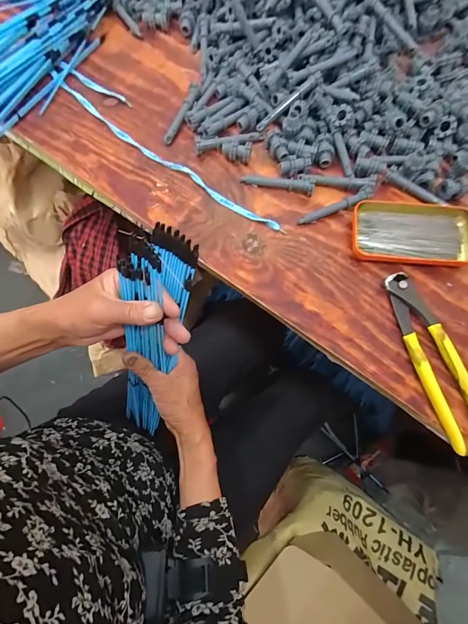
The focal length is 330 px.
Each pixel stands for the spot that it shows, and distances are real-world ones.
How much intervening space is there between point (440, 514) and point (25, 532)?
1.04m

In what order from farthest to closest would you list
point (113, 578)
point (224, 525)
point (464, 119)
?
1. point (464, 119)
2. point (224, 525)
3. point (113, 578)

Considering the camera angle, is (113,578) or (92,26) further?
(92,26)

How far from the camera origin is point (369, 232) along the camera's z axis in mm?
430

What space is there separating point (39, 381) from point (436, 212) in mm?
1223

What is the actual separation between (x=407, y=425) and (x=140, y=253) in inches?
37.43

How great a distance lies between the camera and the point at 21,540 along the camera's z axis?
189 millimetres

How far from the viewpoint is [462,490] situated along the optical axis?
0.84 meters

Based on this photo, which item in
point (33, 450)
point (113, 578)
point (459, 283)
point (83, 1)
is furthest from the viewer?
point (83, 1)

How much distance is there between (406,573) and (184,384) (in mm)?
630

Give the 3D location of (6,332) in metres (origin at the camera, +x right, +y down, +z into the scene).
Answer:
(-0.231, 0.023, 0.328)

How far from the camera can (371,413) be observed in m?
0.97

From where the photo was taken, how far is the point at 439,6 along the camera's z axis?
0.56m

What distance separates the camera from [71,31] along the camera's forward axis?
534 millimetres

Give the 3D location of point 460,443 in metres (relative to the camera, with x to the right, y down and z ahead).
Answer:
(0.236, 0.139, 0.333)

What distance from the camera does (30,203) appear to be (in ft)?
2.60

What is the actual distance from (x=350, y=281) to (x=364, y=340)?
0.08 metres

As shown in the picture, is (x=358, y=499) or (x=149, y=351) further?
(x=358, y=499)

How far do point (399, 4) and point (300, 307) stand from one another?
0.49m

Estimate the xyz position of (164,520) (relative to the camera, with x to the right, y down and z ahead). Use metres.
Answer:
(-0.088, 0.264, 0.381)

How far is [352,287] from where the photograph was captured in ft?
1.33

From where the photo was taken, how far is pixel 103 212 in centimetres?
71.8

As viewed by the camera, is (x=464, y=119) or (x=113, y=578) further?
(x=464, y=119)
